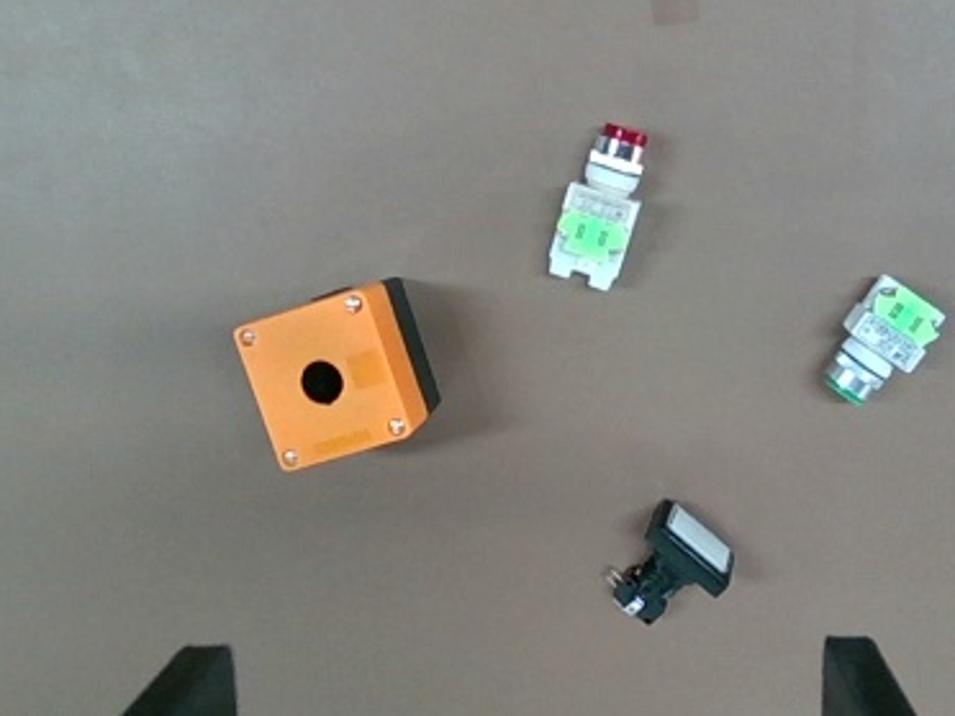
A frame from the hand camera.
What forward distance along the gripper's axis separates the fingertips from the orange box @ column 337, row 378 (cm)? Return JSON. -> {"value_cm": 33.1}
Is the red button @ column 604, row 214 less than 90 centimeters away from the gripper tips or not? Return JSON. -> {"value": true}
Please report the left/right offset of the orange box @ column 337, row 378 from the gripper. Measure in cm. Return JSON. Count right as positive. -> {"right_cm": -12.0}
